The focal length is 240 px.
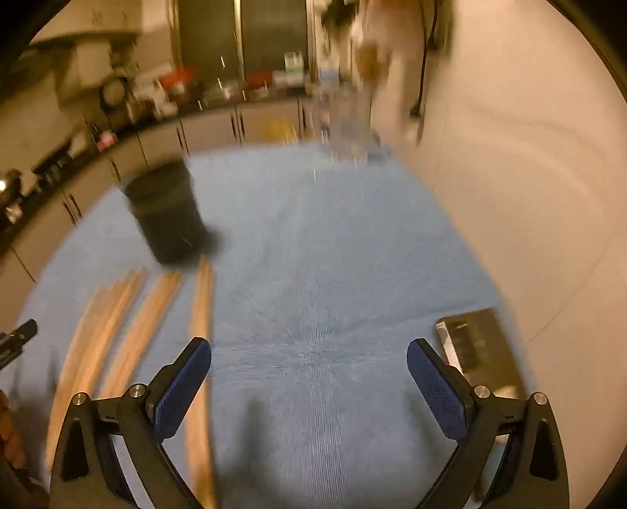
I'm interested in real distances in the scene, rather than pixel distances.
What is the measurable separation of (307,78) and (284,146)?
1478 mm

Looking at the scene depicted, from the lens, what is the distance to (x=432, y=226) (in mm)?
268

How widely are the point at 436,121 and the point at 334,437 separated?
2.113 ft

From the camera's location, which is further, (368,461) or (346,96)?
(346,96)

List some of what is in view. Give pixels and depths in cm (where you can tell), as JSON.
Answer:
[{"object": "black cylindrical holder", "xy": [169, 212], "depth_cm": 20.4}, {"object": "wall", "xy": [529, 176]}, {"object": "blue cloth", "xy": [333, 251], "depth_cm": 24.0}]

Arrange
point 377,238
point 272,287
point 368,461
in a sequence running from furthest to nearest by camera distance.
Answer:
point 377,238, point 272,287, point 368,461

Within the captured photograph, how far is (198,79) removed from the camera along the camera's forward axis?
1.22 meters

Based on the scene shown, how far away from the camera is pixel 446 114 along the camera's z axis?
396mm

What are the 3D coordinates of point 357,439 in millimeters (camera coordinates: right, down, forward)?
(29, 103, 119)

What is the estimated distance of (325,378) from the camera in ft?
0.49

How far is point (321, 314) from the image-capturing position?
0.19 metres

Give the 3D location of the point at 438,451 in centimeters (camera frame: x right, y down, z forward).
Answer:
(8.3, 11.6, 10.5)

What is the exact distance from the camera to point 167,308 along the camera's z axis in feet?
0.63

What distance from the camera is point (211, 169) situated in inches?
16.68

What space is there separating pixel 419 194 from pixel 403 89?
0.54 meters

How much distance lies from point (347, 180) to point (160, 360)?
0.34 metres

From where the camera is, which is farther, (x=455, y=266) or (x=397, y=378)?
(x=455, y=266)

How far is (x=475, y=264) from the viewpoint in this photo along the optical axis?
22.0 cm
